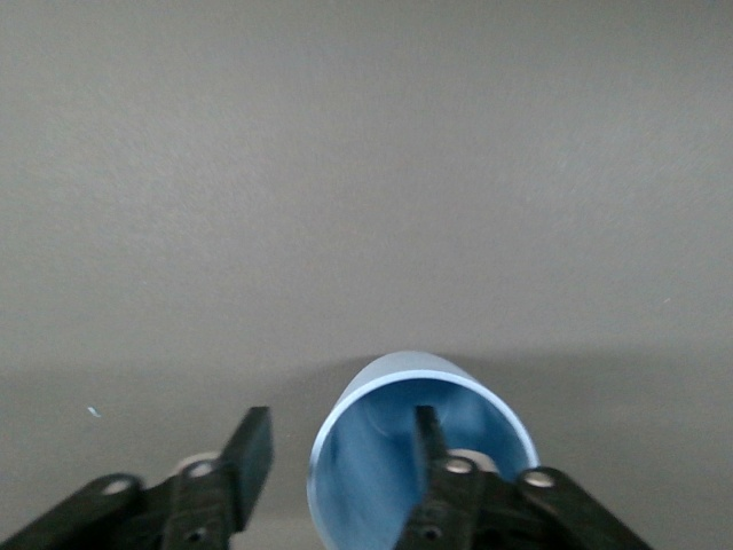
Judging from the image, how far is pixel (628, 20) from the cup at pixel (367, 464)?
28.2 cm.
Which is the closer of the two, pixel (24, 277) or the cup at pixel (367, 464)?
The cup at pixel (367, 464).
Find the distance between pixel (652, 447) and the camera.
25.7 cm.
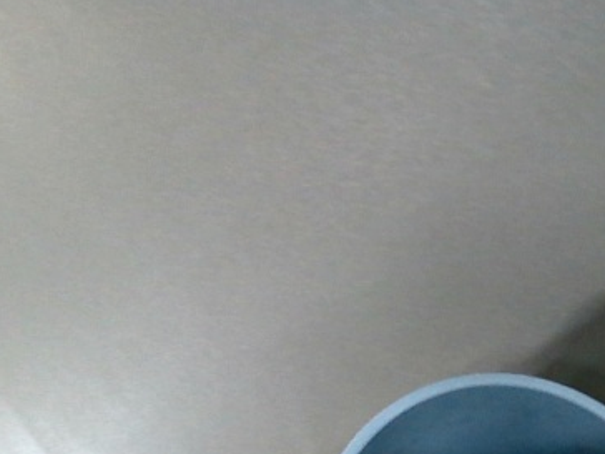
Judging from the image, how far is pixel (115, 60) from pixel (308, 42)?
8.3 cm.
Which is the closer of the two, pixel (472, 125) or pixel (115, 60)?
Pixel (472, 125).
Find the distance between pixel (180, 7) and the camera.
20.4 cm.
